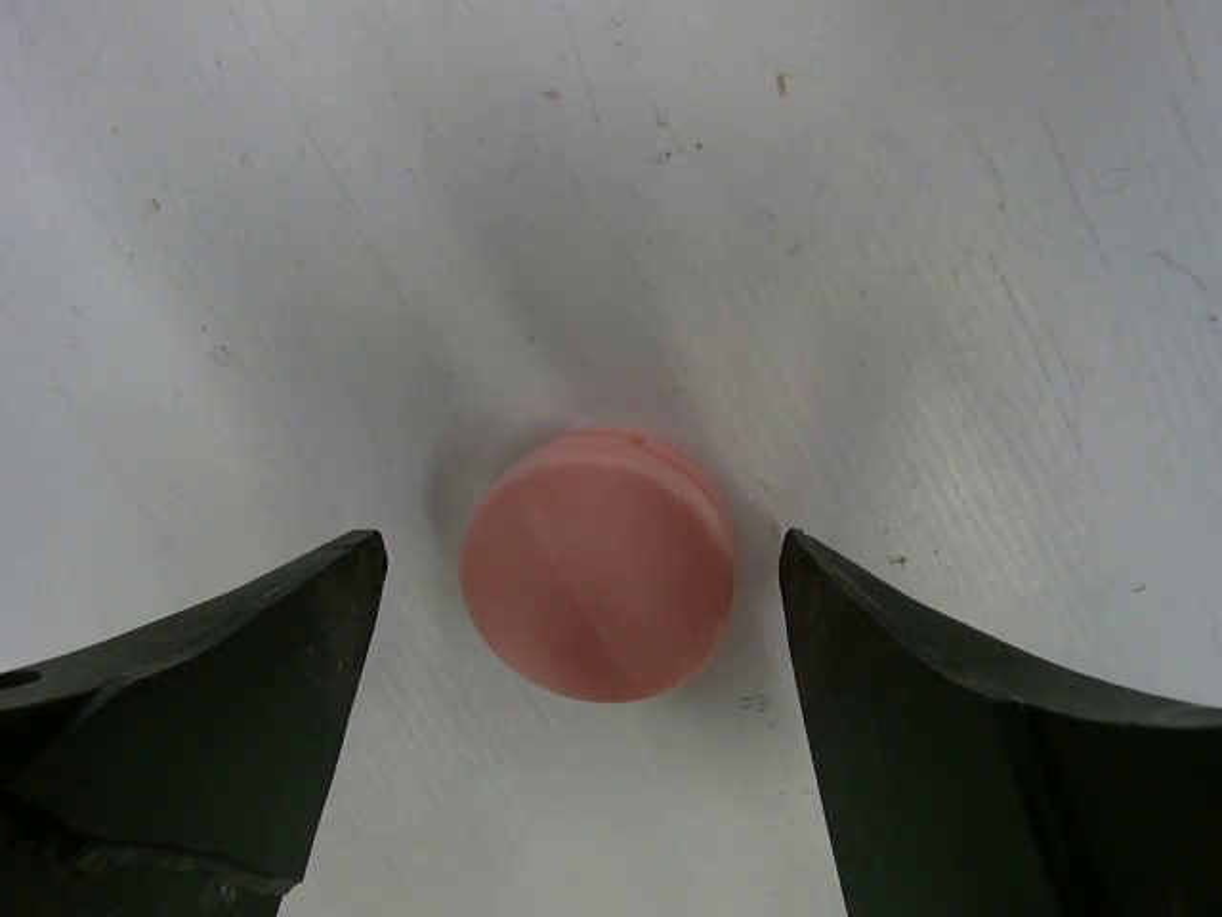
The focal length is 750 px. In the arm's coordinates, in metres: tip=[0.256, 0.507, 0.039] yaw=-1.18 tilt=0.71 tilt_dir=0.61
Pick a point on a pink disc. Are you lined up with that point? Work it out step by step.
Pink disc: pixel (600, 545)
Where the gripper would land, going straight down: (580, 553)
Gap right in the image ~ 0.005 m
Gap up in the image ~ 0.003 m
Image right, in the arm's axes = (cos(yaw), sin(yaw)) = (cos(-1.18), sin(-1.18)) = (0.381, -0.925)
Image up, in the arm's axes = (-sin(yaw), cos(yaw)) = (0.925, 0.381)
Move = gap right * image right + gap up * image up = 0.005 * (0.381, -0.925) + 0.003 * (0.925, 0.381) = (0.005, -0.003) m
New position = tip + move = (0.256, 0.507) + (0.005, -0.003) = (0.261, 0.504) m
Length of the move = sqrt(0.005**2 + (-0.003)**2) = 0.006 m
Lined up (within 0.02 m)? 0.006 < 0.02, so yes
